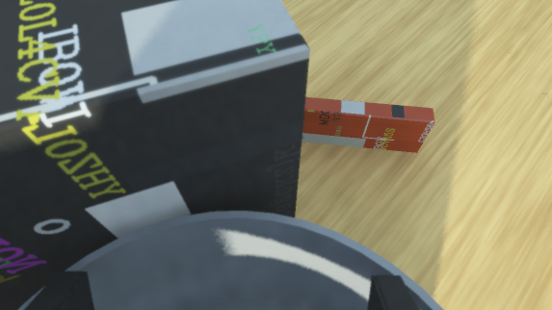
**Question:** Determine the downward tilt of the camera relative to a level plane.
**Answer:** Around 60 degrees.

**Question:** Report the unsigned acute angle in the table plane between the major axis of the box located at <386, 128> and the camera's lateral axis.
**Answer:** Around 7 degrees.

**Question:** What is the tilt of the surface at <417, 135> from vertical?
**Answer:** Around 0 degrees.

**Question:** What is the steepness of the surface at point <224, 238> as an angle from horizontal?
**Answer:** Around 89 degrees.

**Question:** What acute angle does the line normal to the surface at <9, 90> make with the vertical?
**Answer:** Around 0 degrees.

